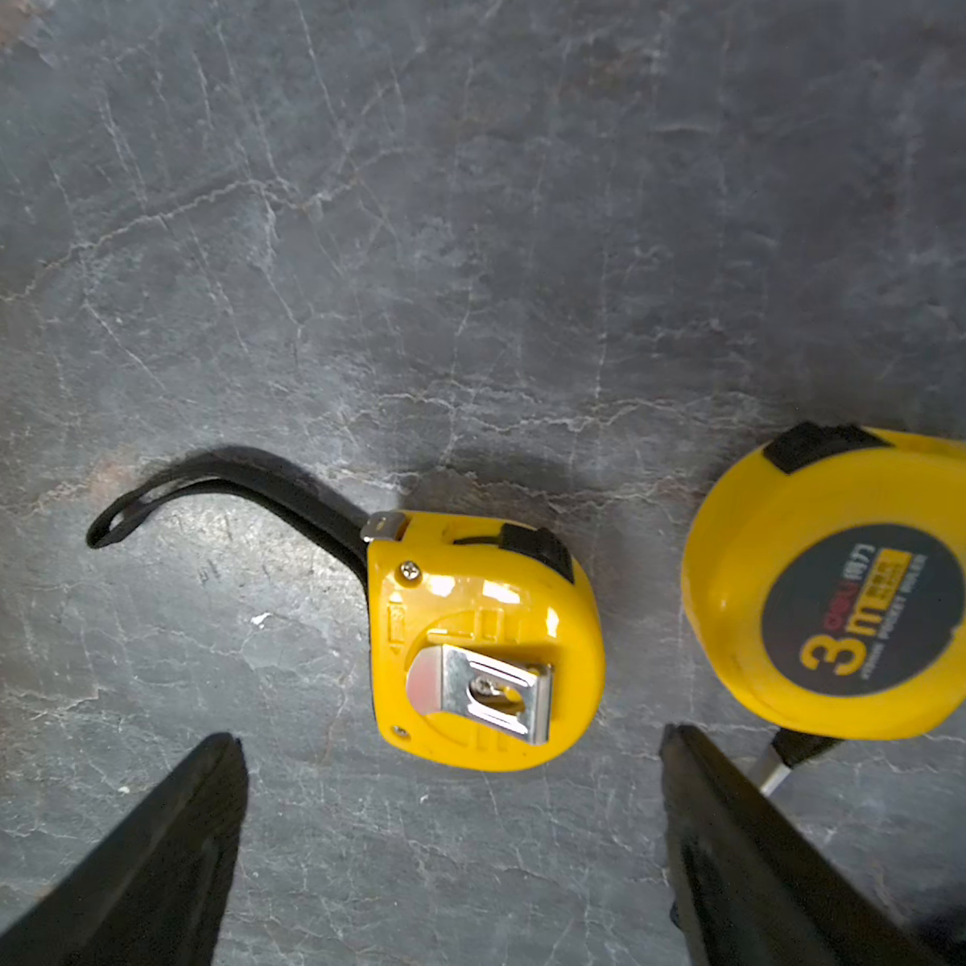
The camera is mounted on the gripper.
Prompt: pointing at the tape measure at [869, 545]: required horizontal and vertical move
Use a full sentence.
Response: The end effector points straight at the tape measure at [869, 545] after shifting 7.5 centimeters right and 3.3 centimeters up.

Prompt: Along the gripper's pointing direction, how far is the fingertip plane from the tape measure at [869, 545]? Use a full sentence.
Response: The fingertips would draw even with the tape measure at [869, 545] after a forward move of 2.0 centimeters.

